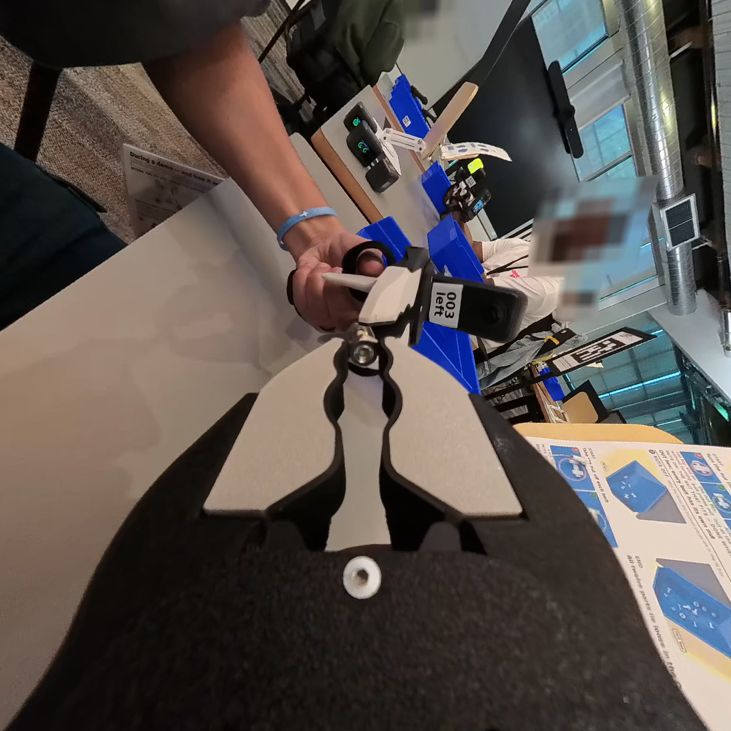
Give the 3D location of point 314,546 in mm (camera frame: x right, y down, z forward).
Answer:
(-44, 158, 268)

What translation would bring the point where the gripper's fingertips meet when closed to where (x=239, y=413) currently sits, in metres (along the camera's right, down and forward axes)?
(-0.035, 0.023, -0.057)

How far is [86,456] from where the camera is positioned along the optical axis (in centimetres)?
17.9

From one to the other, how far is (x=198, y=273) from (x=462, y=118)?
3.944 meters

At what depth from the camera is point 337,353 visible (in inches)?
4.50

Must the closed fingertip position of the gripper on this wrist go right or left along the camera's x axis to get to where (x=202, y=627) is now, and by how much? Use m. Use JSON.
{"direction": "left", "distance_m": 0.023}

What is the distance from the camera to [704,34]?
2802mm

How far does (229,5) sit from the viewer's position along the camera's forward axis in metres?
0.237

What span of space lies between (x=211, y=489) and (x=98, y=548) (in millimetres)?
168

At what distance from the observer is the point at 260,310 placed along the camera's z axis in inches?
13.28

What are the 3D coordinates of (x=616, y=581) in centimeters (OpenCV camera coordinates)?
(4.3, 3.7, 5.2)

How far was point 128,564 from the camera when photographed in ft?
0.177

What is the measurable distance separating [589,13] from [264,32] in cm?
358.9

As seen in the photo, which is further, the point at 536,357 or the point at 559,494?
the point at 536,357

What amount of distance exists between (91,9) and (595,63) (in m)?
5.559

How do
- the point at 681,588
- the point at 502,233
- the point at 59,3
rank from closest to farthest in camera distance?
1. the point at 59,3
2. the point at 681,588
3. the point at 502,233

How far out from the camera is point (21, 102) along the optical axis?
914mm

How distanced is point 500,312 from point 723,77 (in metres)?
3.973

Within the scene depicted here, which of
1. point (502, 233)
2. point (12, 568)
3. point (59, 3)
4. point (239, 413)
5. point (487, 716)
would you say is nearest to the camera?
point (487, 716)

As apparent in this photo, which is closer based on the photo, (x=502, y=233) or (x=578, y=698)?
(x=578, y=698)

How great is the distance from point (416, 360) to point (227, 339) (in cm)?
23.2

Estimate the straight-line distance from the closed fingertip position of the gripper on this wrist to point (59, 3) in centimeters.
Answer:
30.7

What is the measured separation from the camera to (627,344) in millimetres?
1067

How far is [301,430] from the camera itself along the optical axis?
81mm

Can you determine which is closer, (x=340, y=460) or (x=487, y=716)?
(x=487, y=716)

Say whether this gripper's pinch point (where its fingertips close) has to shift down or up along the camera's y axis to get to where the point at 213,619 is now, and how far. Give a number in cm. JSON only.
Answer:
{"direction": "down", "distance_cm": 4.7}

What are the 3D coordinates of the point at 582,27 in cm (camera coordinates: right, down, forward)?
(246.8, -383.5, 348.5)
